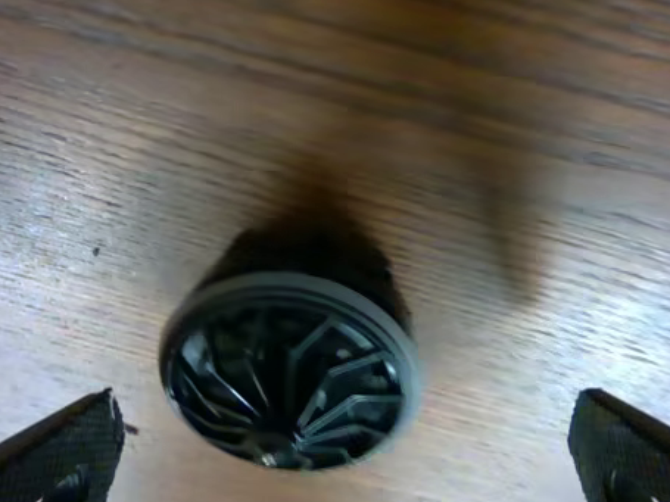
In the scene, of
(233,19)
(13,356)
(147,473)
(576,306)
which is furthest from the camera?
(147,473)

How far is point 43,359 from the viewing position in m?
0.14

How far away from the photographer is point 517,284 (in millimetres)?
104

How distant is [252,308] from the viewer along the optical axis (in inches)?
3.37

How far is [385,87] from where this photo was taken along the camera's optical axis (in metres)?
0.09

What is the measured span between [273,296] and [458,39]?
5.5 centimetres

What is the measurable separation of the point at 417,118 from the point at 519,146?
2.0cm

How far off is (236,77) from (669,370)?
0.12 meters

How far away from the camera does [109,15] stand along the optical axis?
8.6 cm

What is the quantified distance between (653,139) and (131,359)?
13.1 cm

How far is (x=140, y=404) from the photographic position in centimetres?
13.9

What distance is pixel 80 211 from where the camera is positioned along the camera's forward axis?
0.354 ft

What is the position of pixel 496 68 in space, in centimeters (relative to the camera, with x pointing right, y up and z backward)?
(2.8, 3.2, -8.2)

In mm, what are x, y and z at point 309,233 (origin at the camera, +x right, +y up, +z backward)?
(-5, 4, -103)

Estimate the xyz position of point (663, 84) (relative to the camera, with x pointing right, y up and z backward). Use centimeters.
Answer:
(5.7, 2.9, -8.0)

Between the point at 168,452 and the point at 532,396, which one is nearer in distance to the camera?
the point at 532,396

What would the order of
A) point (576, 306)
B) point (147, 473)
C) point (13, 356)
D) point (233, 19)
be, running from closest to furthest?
point (233, 19)
point (576, 306)
point (13, 356)
point (147, 473)

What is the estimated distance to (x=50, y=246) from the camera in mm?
114

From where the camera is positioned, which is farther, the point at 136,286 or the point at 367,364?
the point at 136,286

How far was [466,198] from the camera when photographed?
0.311ft

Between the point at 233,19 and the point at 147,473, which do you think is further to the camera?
the point at 147,473

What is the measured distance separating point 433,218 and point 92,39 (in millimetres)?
73
